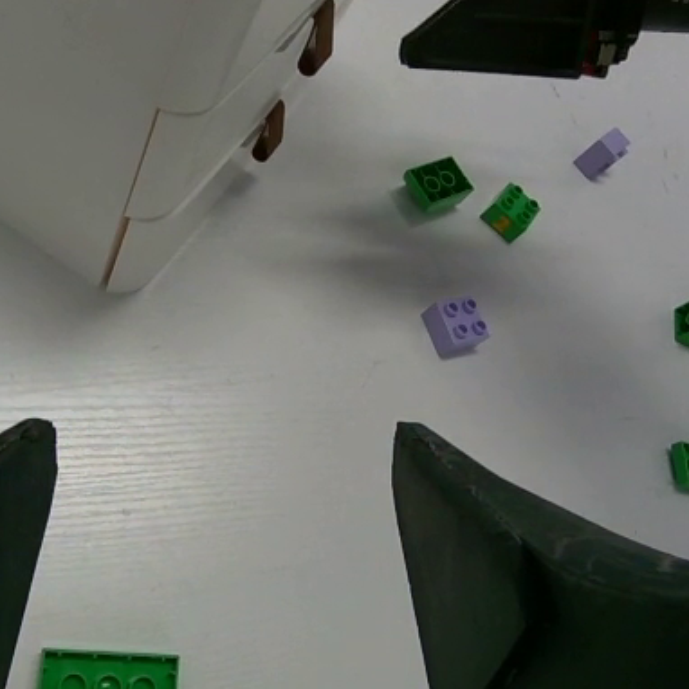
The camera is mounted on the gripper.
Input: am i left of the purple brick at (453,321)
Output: Yes
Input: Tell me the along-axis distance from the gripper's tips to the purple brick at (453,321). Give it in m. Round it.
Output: Roughly 0.23 meters
